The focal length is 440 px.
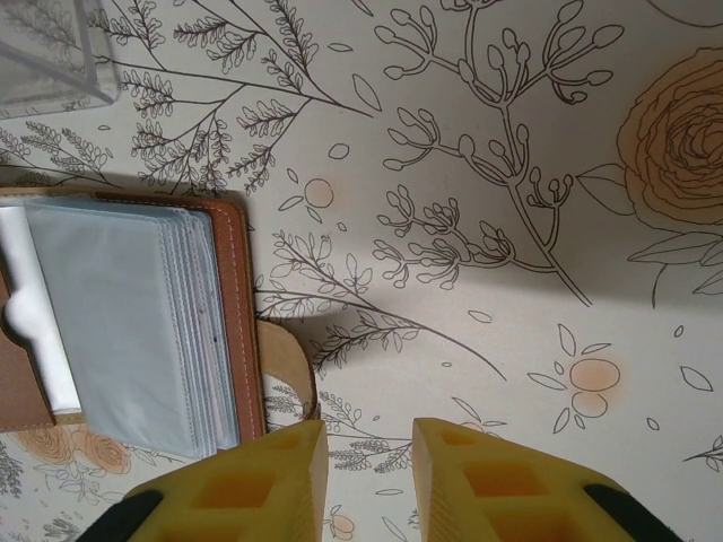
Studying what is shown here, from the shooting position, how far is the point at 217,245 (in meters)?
0.14

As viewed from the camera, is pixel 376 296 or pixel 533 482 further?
pixel 376 296

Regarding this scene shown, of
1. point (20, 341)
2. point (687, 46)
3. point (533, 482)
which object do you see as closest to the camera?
point (533, 482)

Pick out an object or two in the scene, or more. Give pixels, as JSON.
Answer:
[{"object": "clear tray", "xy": [45, 57]}]

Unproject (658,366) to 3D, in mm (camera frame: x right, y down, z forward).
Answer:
(79, 26, 118)

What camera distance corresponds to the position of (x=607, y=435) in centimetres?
12.9

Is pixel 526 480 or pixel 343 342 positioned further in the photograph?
pixel 343 342

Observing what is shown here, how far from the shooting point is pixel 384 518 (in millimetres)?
168

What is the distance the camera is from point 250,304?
0.15 meters

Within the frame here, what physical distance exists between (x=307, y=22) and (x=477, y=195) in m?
0.06

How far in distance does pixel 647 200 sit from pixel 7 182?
21.3cm

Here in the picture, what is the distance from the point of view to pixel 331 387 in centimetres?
15.3

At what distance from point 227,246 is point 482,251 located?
3.06 inches

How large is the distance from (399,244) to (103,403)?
0.13m

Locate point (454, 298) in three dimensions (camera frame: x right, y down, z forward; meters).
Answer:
(0.026, 0.008, 0.128)

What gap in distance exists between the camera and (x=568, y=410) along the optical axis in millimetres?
130

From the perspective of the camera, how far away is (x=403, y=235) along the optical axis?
12.6 centimetres

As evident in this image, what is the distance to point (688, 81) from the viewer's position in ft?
0.31
